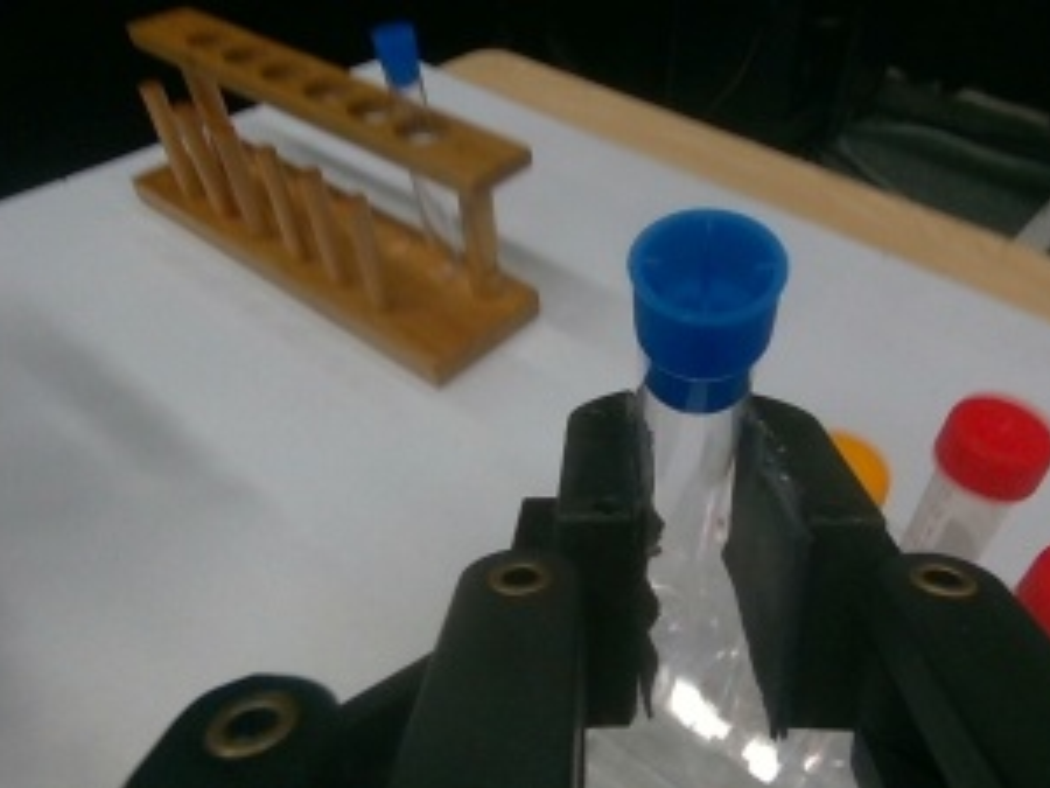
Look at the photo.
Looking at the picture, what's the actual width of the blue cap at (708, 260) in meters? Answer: 0.011 metres, roughly.
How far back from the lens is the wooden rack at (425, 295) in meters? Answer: Looks like 0.350 metres.
